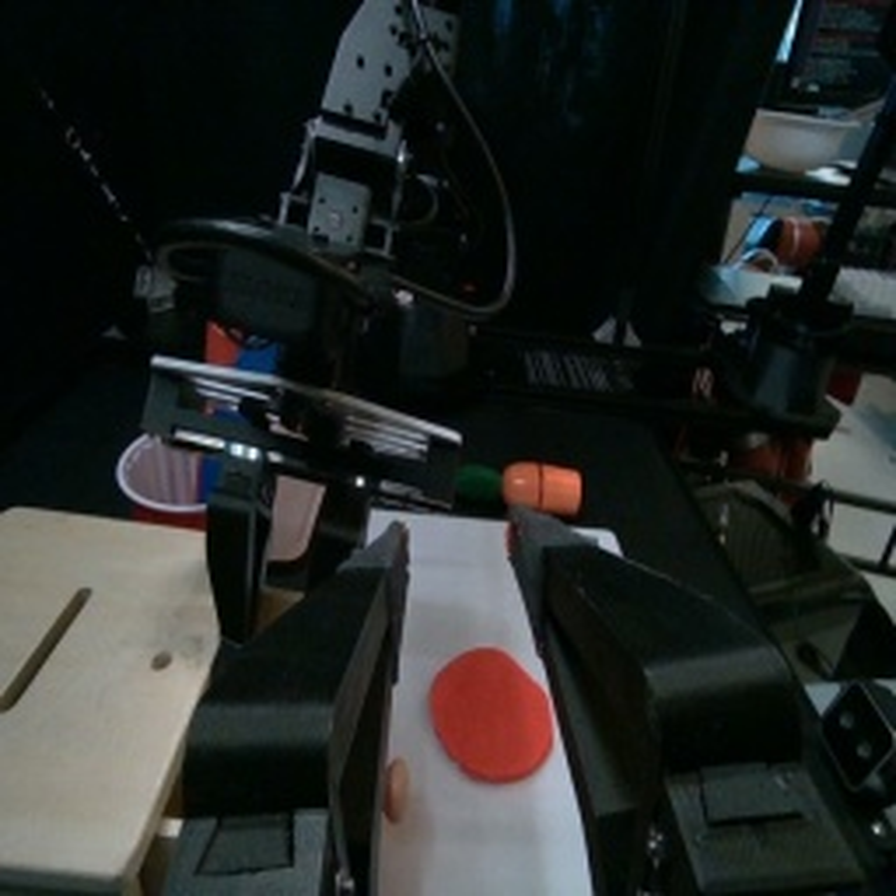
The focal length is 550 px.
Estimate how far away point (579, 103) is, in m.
0.812
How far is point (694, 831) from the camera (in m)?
0.067
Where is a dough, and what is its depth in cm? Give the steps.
Position in the image: (488, 715)
Opposite edges: (451, 759), (533, 677)
Span in the image = sqrt((533 - 451)^2 + (759 - 677)^2) = 116 px
Actual span ≈ 7.6 cm
Distance from the camera = focal length * actual span / span in the image = 550 * 7.6 / 116 = 36.0 cm
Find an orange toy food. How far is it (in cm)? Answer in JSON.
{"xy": [530, 484], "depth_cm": 53.1}
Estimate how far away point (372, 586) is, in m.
0.106
